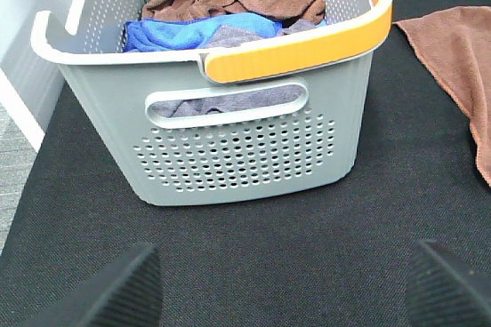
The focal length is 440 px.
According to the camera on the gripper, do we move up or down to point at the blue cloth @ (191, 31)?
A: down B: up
B
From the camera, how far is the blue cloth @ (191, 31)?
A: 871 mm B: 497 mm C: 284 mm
B
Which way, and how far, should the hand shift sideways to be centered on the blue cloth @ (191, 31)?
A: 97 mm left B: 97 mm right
A
